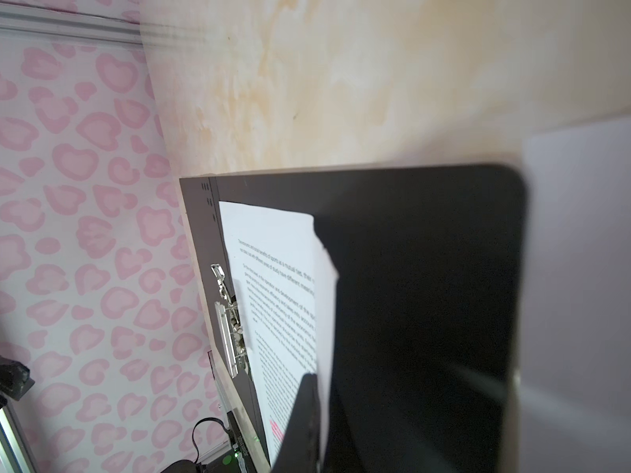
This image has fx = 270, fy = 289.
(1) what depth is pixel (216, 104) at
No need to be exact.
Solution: 0.19m
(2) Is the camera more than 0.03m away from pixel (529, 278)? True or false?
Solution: true
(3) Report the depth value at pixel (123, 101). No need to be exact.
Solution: 0.57m
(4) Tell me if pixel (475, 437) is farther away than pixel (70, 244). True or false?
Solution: false
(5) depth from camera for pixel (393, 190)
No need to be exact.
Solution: 0.07m
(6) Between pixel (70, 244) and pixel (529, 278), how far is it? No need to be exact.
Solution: 0.76m
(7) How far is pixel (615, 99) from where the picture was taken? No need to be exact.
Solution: 0.04m
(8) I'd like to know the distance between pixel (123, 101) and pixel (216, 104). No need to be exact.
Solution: 0.54m
